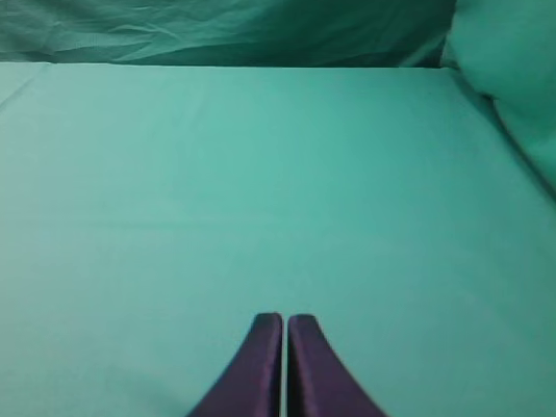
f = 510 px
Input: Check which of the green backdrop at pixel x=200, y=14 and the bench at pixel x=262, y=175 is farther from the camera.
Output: green backdrop
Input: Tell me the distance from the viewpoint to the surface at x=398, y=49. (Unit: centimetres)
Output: 69
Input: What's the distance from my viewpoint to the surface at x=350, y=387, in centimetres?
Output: 8
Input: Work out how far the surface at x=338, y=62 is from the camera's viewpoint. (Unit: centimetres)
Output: 71
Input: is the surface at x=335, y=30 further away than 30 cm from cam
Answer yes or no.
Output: yes
